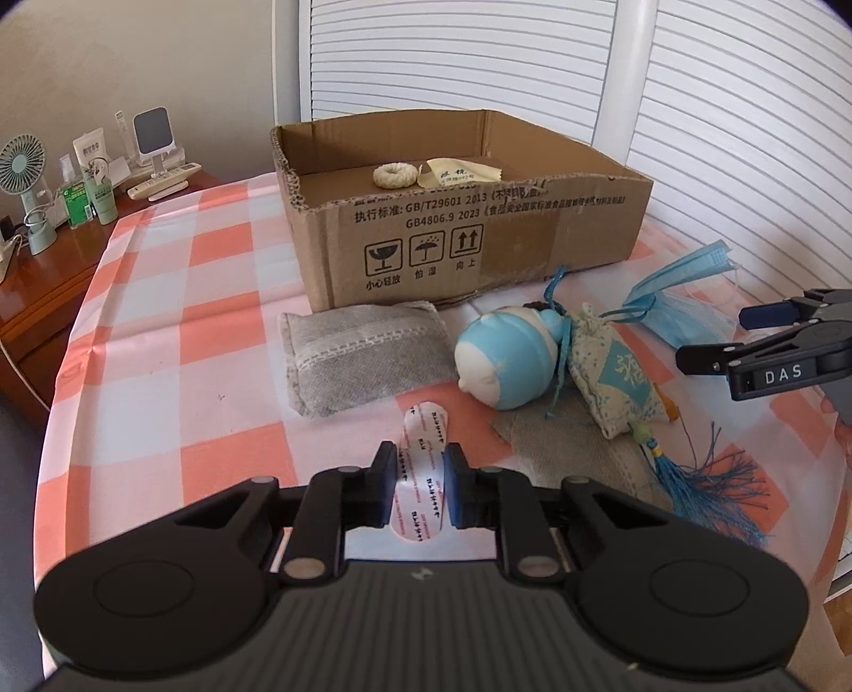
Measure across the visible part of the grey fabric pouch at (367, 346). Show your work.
Real size ≈ 4.8 cm
Opposite edges: (361, 305), (375, 399)
Size in pixels = sqrt((375 - 361)^2 + (399 - 305)^2) = 95 px
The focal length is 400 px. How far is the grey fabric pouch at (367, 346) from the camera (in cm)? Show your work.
Depth = focal length * real size / size in pixels = 400 * 4.8 / 95 = 20.2 cm
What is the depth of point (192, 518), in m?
0.072
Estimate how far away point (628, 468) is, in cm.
14.6
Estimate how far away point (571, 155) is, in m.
0.312
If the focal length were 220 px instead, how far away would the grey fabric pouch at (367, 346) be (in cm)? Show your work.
Depth = focal length * real size / size in pixels = 220 * 4.8 / 95 = 11.1 cm
